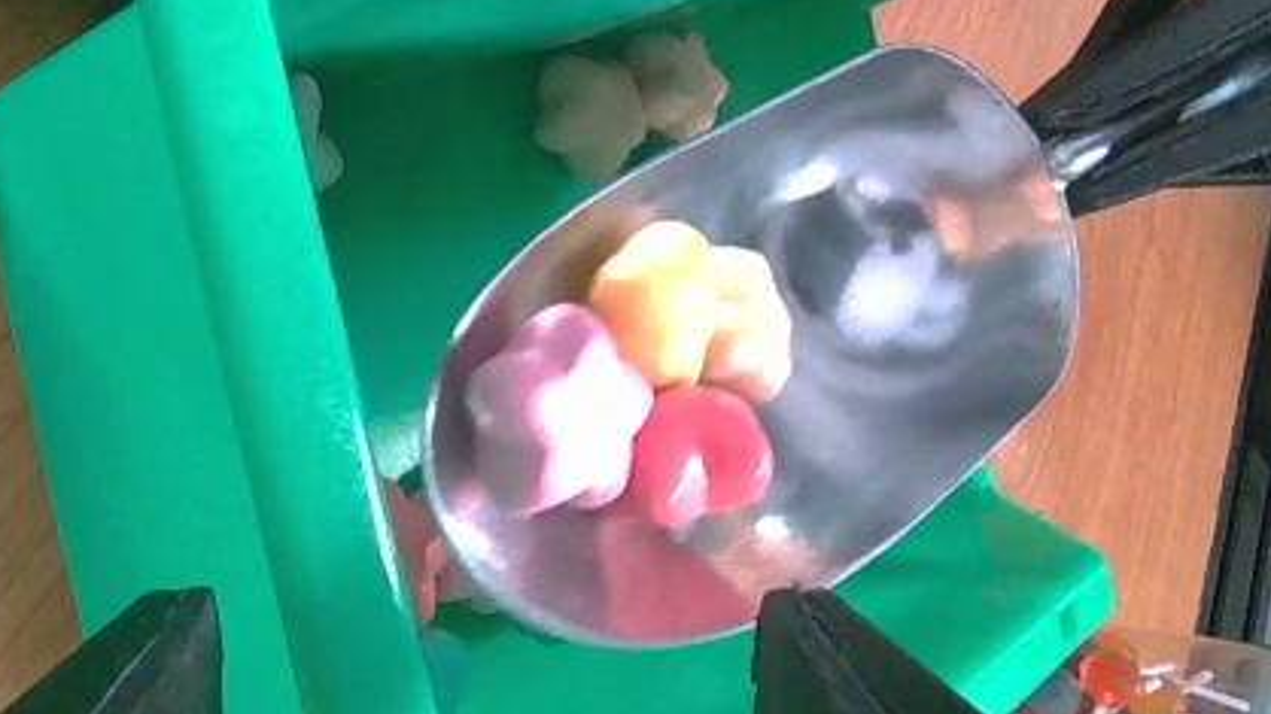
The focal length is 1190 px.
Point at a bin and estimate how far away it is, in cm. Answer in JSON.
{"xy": [229, 335], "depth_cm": 9.5}
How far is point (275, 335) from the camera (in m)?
0.096
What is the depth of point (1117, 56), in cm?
19.3
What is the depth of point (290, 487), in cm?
9.5
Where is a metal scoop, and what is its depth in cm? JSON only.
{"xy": [898, 192], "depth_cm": 17.6}
